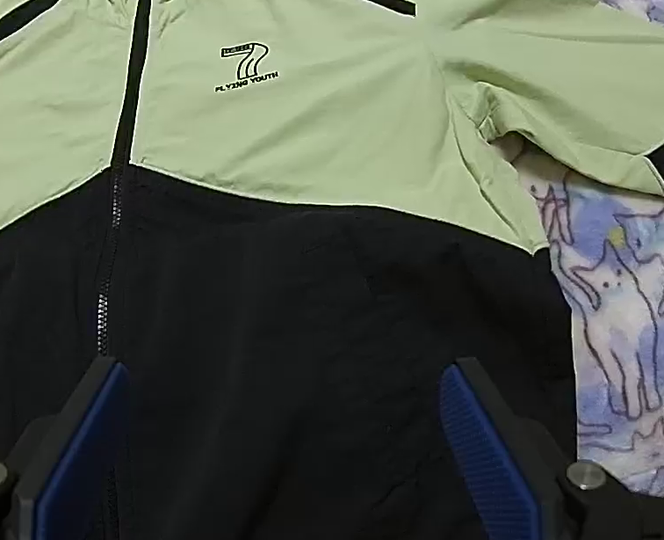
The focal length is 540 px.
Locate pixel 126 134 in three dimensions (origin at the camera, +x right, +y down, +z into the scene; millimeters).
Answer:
(-159, -104, 384)

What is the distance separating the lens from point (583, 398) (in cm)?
28.4

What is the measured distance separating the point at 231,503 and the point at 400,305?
14.2cm

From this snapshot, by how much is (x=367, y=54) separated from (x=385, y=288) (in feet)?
0.614

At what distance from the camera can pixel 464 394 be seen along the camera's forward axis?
10.9 centimetres

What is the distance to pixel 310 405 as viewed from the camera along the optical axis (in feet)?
0.919

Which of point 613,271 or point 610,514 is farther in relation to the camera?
point 613,271

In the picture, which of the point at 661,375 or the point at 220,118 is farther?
the point at 220,118

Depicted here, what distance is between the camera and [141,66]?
419 mm

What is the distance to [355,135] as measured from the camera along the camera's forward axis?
357mm

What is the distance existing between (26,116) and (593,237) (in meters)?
0.454

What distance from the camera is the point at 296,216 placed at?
32.1cm

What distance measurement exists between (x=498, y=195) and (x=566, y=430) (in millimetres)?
145

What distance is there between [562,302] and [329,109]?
0.671ft

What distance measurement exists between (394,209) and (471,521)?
0.183 metres

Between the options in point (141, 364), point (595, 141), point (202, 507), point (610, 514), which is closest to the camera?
point (610, 514)

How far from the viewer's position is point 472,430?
0.103 metres

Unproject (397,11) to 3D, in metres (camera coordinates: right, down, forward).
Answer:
(0.057, -0.207, 0.398)

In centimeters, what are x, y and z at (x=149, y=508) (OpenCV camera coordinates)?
(-9.9, 13.6, 26.8)

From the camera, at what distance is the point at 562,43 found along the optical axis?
0.392m

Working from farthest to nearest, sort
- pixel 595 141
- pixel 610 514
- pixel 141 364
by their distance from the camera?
pixel 595 141 > pixel 141 364 > pixel 610 514

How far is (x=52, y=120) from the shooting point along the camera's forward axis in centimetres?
39.6

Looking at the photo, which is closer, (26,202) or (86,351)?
(86,351)
